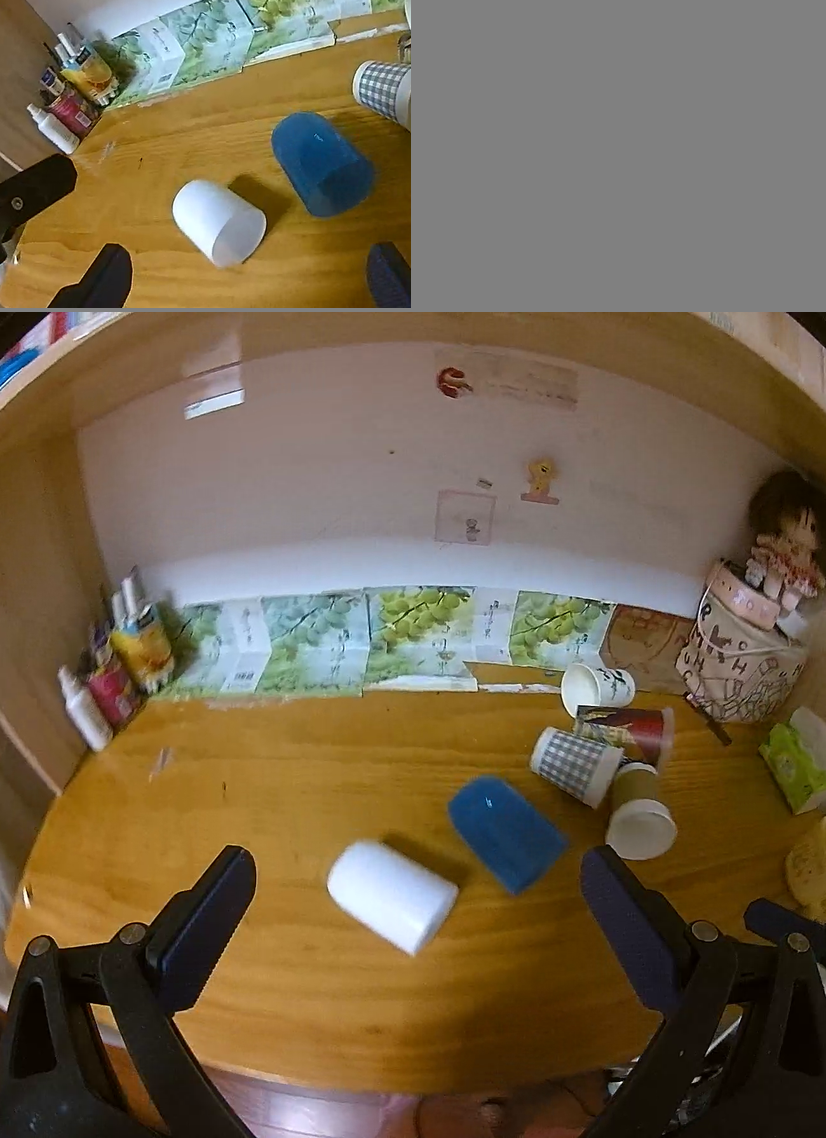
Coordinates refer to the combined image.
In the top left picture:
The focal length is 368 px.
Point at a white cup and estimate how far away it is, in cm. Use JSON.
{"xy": [219, 222], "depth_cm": 32.8}
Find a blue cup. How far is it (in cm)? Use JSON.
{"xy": [322, 163], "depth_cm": 30.9}
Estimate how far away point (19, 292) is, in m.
0.504
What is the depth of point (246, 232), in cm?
34.5
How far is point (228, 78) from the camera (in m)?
0.577
